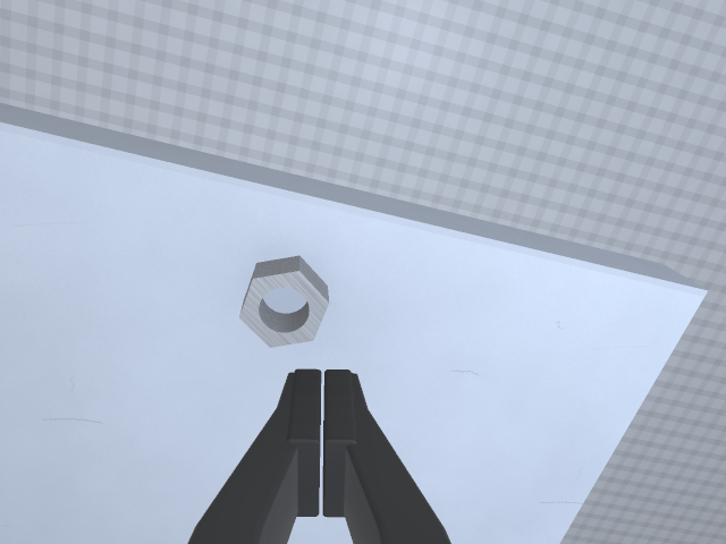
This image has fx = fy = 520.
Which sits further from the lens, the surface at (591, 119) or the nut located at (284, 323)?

That's the surface at (591, 119).

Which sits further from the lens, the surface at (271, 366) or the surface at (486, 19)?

That's the surface at (486, 19).

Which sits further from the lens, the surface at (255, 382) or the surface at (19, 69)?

That's the surface at (19, 69).

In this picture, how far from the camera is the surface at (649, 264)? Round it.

0.21 metres.

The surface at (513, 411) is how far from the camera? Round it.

0.21 metres from the camera.

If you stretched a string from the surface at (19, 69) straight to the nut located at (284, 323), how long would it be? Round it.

Around 0.80 metres, point to point.

